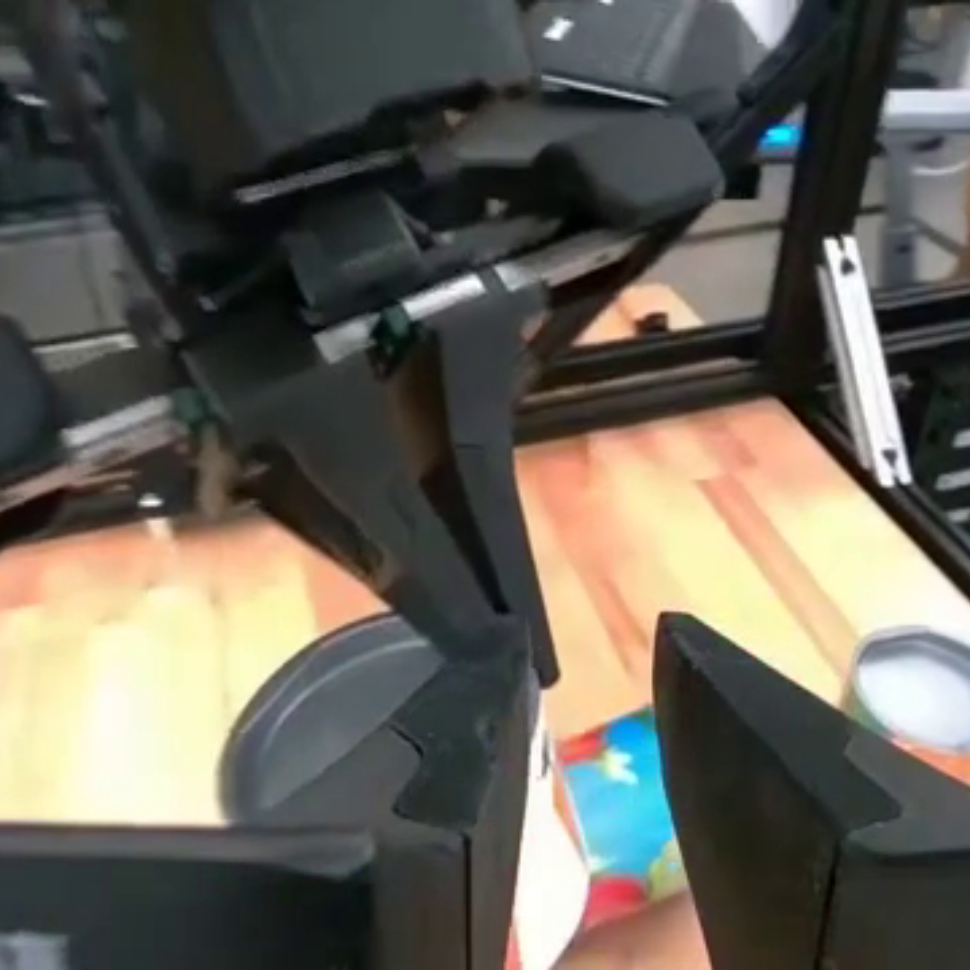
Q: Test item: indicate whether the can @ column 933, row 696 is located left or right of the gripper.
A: Right.
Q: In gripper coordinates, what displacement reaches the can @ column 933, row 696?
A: Right 158 millimeters, down 137 millimeters, forward 199 millimeters.
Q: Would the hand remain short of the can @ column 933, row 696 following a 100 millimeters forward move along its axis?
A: Yep.
